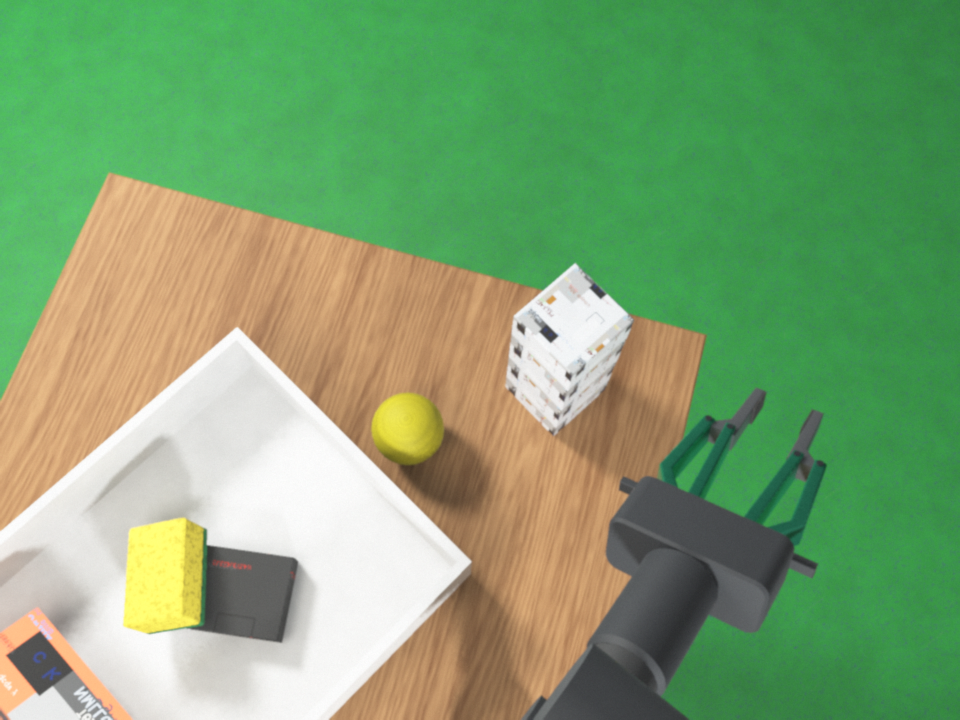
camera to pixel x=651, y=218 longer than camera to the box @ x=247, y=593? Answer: yes
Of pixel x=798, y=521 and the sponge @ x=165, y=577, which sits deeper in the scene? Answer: the sponge @ x=165, y=577
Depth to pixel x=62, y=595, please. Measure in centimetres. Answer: 89 centimetres
